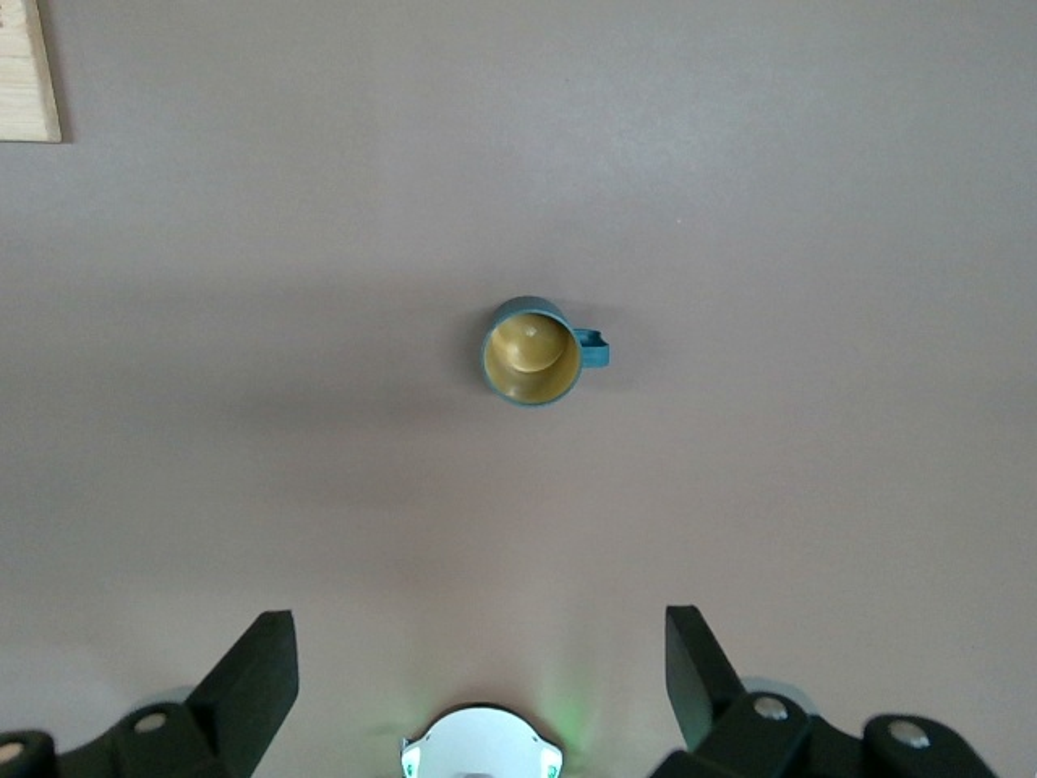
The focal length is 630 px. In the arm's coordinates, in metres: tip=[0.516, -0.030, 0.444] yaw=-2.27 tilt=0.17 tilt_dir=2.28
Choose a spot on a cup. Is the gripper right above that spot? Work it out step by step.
Cup: at (538, 355)
Going straight down, the gripper lands at: (517, 327)
Error right in the picture ≈ 0.019 m
Error up in the picture ≈ -0.027 m
Picture right, in the arm's axes = (cos(yaw), sin(yaw)) = (cos(-2.27), sin(-2.27)) = (-0.644, -0.765)
Picture up, in the arm's axes = (-sin(yaw), cos(yaw)) = (0.765, -0.644)
Move = error right · picture right + error up · picture up = 0.019 · (-0.644, -0.765) + (-0.027) · (0.765, -0.644) = (-0.033, 0.003) m
Target = tip + move = (0.516, -0.030) + (-0.033, 0.003) = (0.483, -0.027) m
Length of the move = √((-0.033)² + 0.003²) = 0.033 m
Lined up (within 0.02 m)? 0.033 ≥ 0.02, so no
